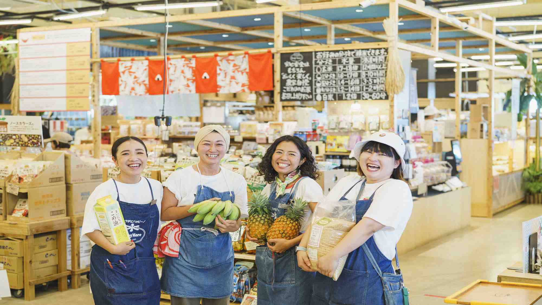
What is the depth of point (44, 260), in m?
5.582
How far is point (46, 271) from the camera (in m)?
5.586
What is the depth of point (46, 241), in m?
5.598
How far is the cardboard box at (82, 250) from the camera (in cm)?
586.3
